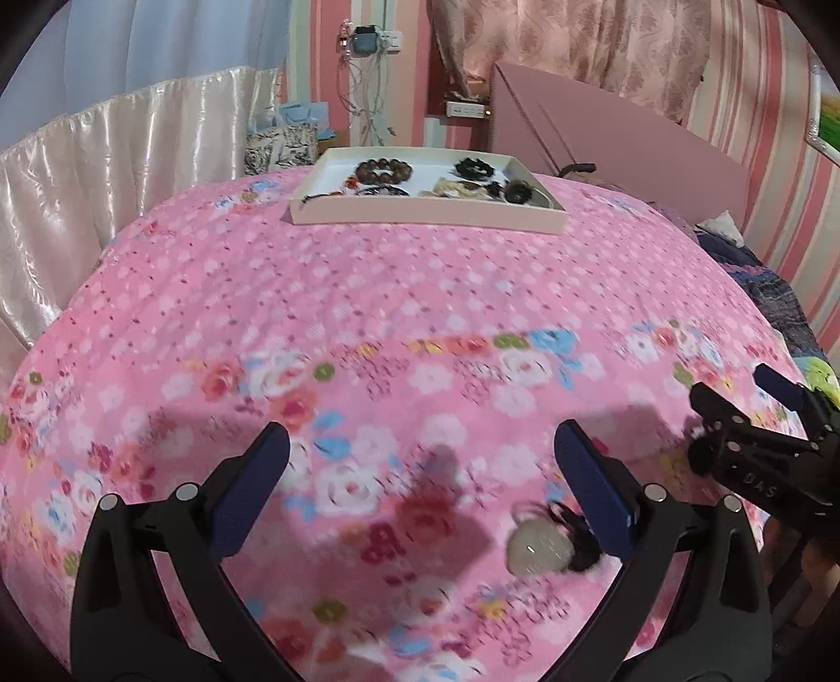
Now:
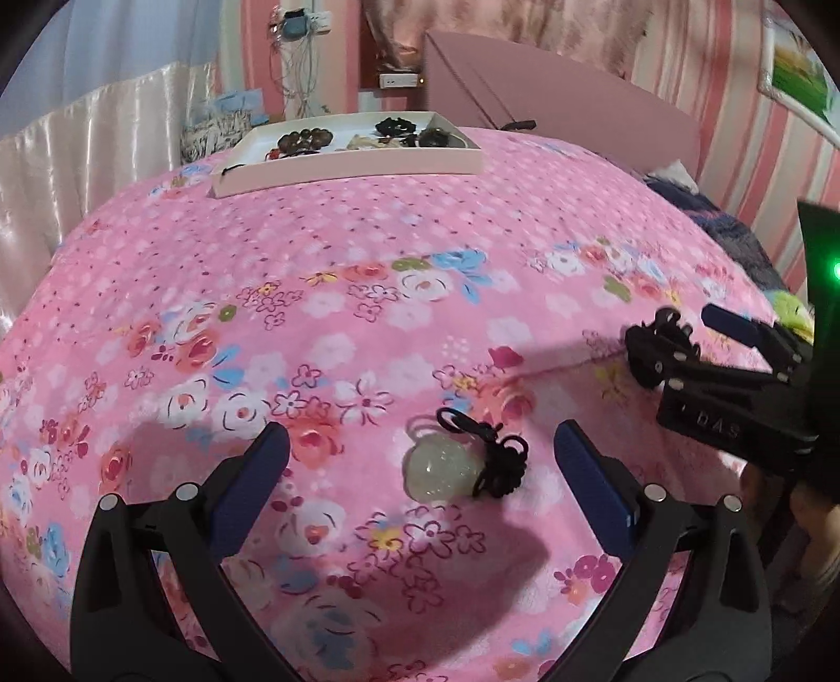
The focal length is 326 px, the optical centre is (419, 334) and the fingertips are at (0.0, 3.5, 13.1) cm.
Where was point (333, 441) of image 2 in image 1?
[447, 524]
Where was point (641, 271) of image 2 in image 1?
[703, 356]
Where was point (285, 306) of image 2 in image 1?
[390, 375]
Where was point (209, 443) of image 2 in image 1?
[313, 515]
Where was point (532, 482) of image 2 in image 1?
[606, 559]
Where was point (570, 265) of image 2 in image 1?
[647, 350]
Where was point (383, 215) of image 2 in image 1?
[477, 278]
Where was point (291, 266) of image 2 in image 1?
[389, 326]
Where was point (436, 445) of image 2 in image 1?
[536, 528]
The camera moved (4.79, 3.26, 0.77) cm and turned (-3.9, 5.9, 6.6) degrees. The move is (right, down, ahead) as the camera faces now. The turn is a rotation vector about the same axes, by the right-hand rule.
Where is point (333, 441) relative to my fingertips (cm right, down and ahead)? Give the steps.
Same point in image 1: (447, 524)
Lens distortion: too large to triangulate
Depth ≈ 13.8 cm
Right of the camera ≈ -3.9 cm
Down from the camera ≈ 4.9 cm
From the fingertips = (right, down, depth) − fingertips = (-3.9, 4.9, 13.8) − (0.0, 3.5, 13.1) = (-3.9, 1.4, 0.7) cm
Between the fingers? maybe
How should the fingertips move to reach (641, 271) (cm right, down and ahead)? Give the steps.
Same point in image 1: (703, 356)
Lens distortion: too large to triangulate
Depth ≈ 24.7 cm
Right of the camera ≈ 20.6 cm
Down from the camera ≈ -5.9 cm
From the fingertips = (right, down, depth) − fingertips = (20.6, -5.9, 24.7) − (0.0, 3.5, 13.1) = (20.6, -9.4, 11.6) cm
Between the fingers? no
